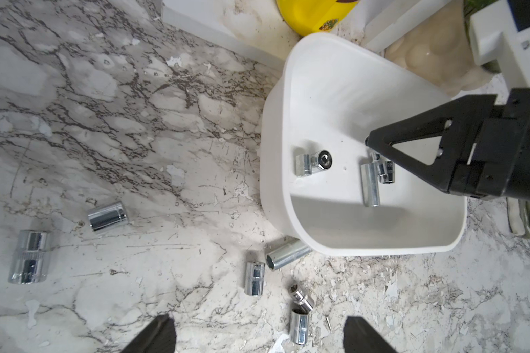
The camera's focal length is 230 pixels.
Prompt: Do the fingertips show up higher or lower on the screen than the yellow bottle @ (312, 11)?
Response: lower

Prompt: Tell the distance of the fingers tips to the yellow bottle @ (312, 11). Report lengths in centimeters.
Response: around 23.3 cm

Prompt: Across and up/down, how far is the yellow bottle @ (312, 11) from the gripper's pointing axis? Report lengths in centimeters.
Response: right by 4.8 cm, up by 13.4 cm

